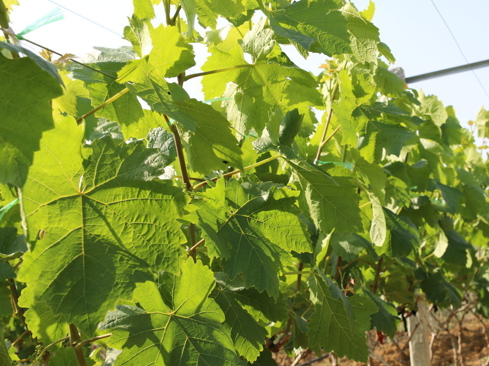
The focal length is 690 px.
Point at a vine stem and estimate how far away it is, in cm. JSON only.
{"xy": [183, 175], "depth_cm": 61.0}
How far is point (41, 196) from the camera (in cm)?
49.9
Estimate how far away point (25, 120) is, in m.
0.432
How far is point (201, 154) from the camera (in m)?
0.627
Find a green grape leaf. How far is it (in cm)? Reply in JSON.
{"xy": [95, 223], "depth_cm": 51.6}
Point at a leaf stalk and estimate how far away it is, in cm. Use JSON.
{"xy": [236, 171], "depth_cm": 65.7}
